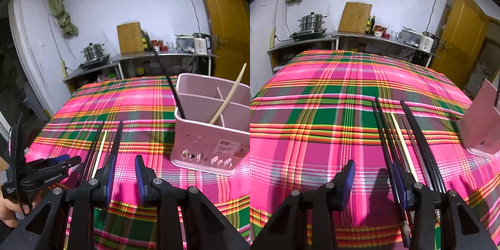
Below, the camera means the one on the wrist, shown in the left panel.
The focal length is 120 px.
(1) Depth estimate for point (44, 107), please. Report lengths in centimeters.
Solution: 125.4 centimeters.
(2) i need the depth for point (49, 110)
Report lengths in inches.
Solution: 49.1 inches.
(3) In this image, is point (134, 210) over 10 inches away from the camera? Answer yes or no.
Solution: No.
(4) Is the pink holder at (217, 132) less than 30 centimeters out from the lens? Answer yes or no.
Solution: Yes.
